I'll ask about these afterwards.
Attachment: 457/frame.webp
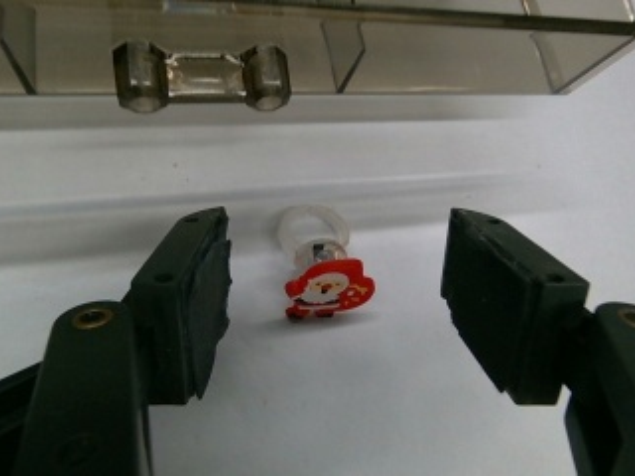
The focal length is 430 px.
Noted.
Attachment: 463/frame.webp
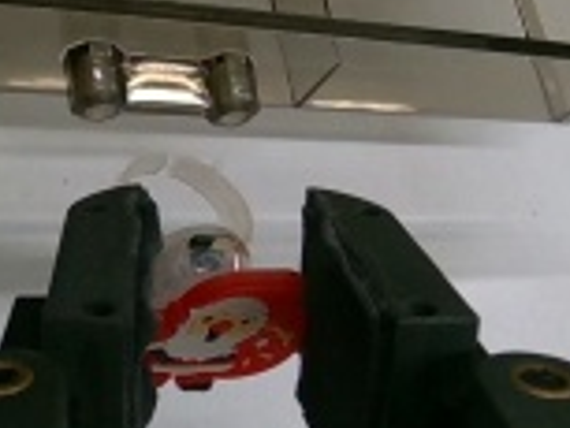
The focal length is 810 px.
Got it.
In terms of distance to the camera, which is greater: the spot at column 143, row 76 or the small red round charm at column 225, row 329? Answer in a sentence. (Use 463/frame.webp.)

Comparing how far the spot at column 143, row 76 and the small red round charm at column 225, row 329 are from the camera, the farther is the spot at column 143, row 76.

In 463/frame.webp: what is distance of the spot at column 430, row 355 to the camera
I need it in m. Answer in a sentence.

The distance from the camera to the spot at column 430, row 355 comes out to 0.080 m.

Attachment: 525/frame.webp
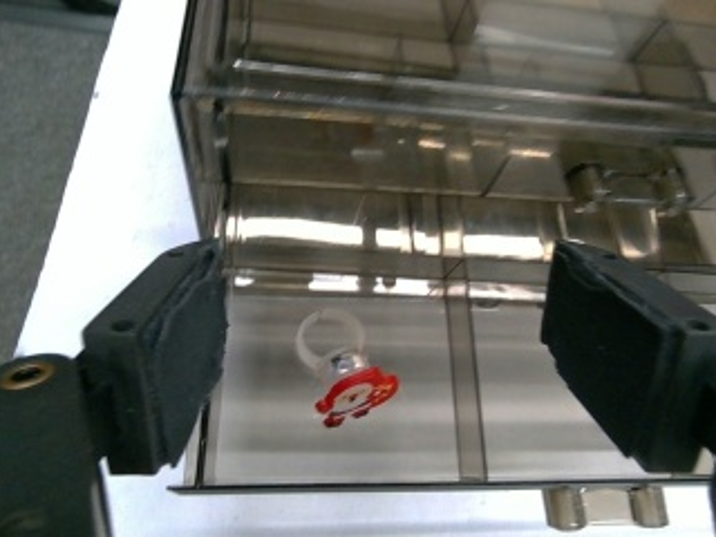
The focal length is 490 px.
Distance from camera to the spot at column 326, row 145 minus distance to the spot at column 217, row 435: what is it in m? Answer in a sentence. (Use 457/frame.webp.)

Compared with the spot at column 217, row 435, the spot at column 326, row 145 is farther from the lens by 0.036 m.

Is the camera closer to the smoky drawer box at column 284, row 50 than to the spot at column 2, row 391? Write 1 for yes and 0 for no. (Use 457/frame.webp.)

0

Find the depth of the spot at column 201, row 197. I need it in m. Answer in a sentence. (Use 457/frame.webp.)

The distance between the lens and the spot at column 201, row 197 is 0.125 m.

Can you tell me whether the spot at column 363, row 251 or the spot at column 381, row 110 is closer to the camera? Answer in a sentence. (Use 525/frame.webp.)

Of the two, the spot at column 363, row 251 and the spot at column 381, row 110, the one nearest the camera is the spot at column 381, row 110.

